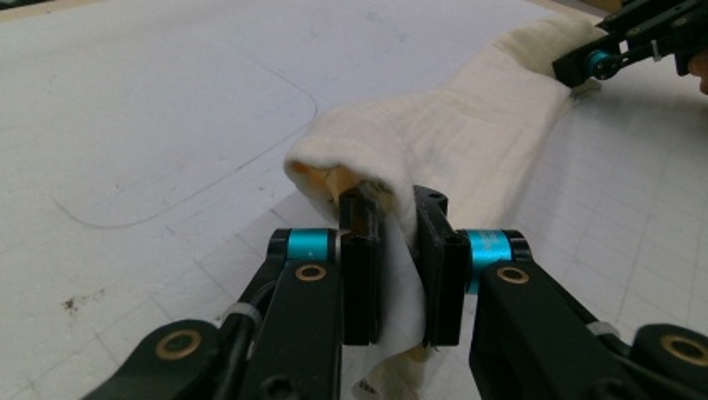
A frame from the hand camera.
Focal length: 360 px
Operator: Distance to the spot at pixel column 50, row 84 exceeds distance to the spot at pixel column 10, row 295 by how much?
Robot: The spot at pixel column 50, row 84 is farther by 85 mm.
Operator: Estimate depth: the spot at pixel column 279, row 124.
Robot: About 213 mm.
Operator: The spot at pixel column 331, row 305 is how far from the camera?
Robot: Its depth is about 61 mm.
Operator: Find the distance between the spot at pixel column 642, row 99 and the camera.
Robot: The depth is 286 mm.
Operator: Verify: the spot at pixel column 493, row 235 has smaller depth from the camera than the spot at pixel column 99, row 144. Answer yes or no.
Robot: Yes.
